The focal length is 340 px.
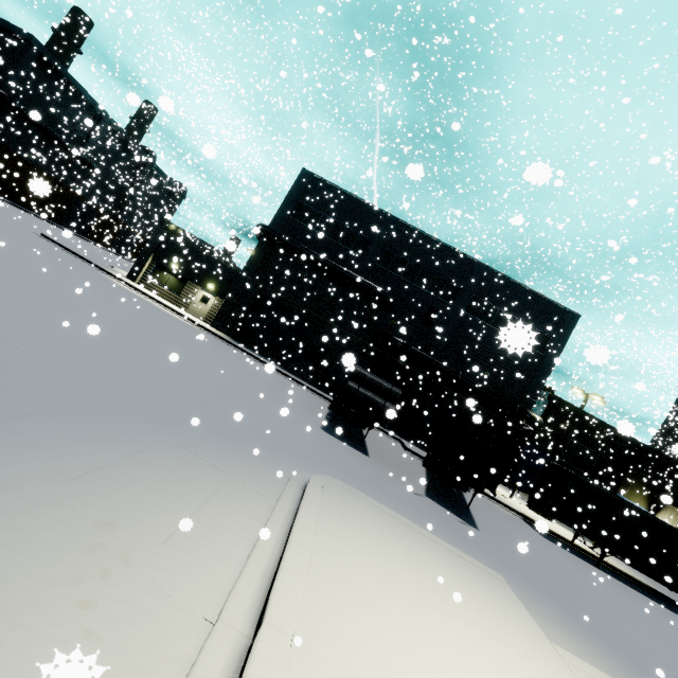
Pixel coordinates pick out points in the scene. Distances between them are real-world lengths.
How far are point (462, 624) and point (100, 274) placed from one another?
26.9 metres

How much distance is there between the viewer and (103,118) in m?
43.8

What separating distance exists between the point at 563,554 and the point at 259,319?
24.0 metres

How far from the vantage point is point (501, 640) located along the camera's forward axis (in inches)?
216

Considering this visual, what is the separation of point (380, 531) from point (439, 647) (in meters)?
2.60

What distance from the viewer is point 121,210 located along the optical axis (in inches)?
2044

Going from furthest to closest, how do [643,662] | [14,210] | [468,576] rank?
[14,210], [643,662], [468,576]

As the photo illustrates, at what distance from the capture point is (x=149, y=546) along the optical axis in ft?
12.6

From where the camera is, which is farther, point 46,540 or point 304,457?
point 304,457

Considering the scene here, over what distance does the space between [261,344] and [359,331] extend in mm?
7972

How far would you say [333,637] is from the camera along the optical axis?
144 inches

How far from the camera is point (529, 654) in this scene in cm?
555

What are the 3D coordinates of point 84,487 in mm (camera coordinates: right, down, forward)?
(-3130, 1828, 4164)

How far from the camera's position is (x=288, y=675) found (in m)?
2.99

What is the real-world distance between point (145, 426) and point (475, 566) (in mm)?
8003

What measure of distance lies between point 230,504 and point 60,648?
3.00m

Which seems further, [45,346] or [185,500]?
[45,346]

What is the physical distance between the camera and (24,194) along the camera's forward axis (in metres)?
40.6

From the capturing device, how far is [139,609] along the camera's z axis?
3.12m

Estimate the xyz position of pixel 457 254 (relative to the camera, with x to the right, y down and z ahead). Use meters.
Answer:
(9.44, -6.73, 27.09)

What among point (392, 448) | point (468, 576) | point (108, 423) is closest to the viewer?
point (108, 423)

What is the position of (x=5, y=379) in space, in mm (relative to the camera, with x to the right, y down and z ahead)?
(-5348, 655, 5441)

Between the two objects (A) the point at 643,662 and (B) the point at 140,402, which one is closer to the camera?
(B) the point at 140,402
